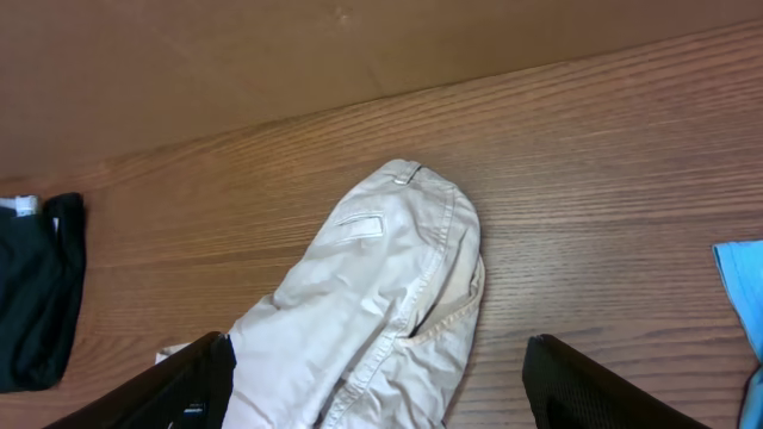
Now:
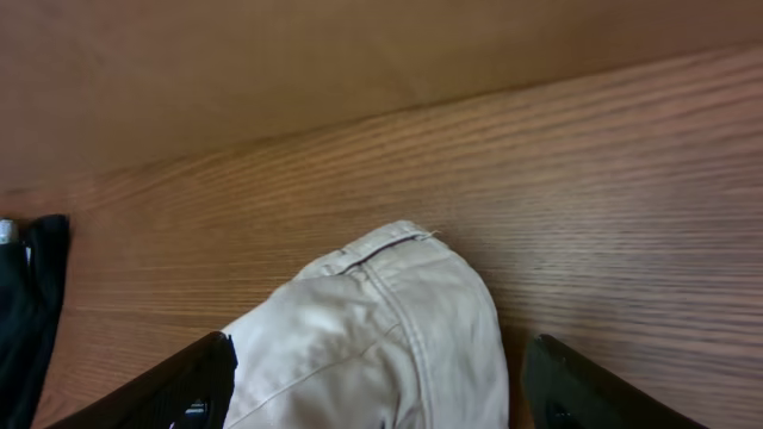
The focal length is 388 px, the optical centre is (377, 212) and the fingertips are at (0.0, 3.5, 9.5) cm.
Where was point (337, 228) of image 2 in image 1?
[333, 179]
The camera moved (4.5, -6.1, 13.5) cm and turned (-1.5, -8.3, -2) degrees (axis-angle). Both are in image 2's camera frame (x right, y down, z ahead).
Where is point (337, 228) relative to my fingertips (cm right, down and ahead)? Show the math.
In image 1: (333, 179)
Lens distortion: small
With the camera's turn undone = (333, 179) rotated by (1.5, 8.3, 2) degrees = (391, 168)
Disparity in y = 168 - 228 = -60 px
Pixels from centre = 168 - 212 = -44 px
Depth = (focal length × move down - pixels from centre × move ahead) / disparity = (388 × (-6.1) - (-44) × 13.5) / (-60) = (-2366.8 - (-594)) / (-60) = -1772.8 / (-60) = 29.5 cm
Right of the camera = (x - centre x) × depth / focal length = (337 - 377) × 29.5 / 388 = -3.0 cm
Down from the camera = (y - centre y) × depth / focal length = (228 - 212) × 29.5 / 388 = 1.2 cm
Offset = (right, down, depth) - fingertips = (-3.0, 1.2, 29.5) - (0.0, 3.5, 9.5) = (-3.0, -2.3, 20.0) cm
Would the fingertips close on that exact spot? no
